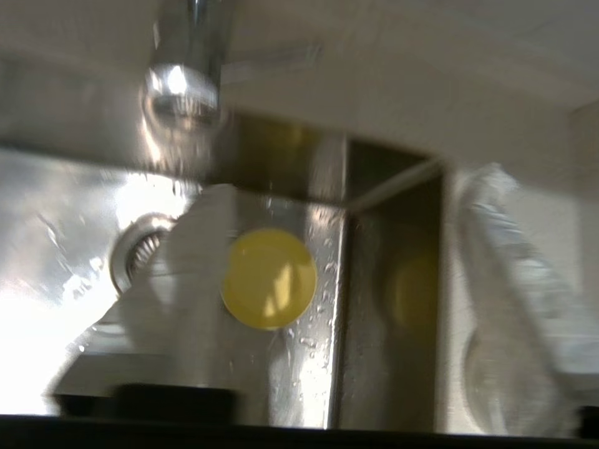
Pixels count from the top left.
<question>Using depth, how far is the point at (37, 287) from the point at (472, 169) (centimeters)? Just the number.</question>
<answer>49.7</answer>
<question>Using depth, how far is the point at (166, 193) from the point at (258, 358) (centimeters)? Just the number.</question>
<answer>24.2</answer>
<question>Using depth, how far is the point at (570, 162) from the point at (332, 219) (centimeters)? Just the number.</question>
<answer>29.6</answer>
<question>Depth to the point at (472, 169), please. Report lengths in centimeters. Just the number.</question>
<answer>39.9</answer>
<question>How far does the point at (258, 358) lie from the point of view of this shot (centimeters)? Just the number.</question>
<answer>51.8</answer>
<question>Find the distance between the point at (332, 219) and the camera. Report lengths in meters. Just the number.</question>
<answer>0.575</answer>
